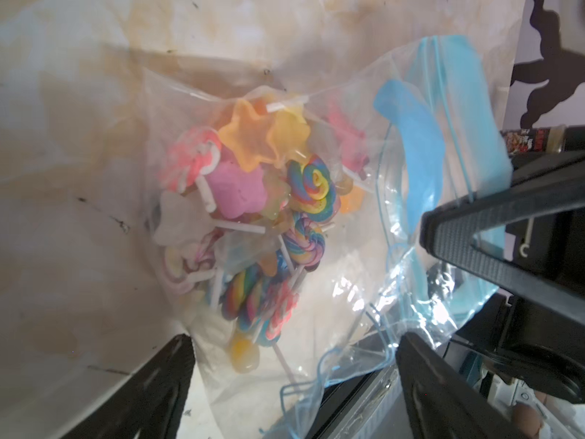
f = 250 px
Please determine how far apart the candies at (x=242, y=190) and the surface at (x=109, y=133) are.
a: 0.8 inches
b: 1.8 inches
b
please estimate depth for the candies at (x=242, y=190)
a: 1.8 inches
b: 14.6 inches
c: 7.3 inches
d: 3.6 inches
d
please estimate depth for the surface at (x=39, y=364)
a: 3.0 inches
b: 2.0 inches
a
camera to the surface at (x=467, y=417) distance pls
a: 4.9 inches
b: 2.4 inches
b
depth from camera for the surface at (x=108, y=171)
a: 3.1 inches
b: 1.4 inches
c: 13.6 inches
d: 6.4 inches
a
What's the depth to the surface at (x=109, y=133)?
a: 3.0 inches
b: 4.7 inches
a
